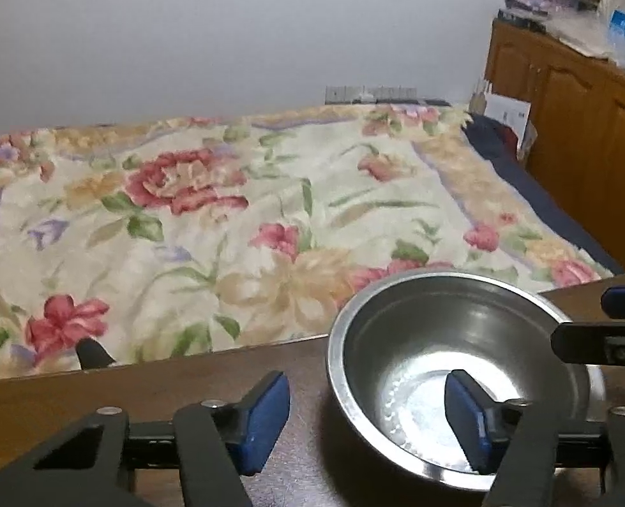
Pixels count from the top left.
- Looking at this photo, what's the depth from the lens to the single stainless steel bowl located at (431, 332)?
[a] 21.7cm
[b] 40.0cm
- a
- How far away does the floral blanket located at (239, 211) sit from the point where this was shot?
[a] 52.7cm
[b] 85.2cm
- b
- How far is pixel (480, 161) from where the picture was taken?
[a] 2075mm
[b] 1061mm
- b
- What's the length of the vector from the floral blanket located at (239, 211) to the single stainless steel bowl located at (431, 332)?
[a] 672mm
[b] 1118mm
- a
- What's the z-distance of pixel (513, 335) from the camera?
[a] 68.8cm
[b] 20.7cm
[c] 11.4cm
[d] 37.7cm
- b
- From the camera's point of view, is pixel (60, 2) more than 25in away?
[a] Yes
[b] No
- a
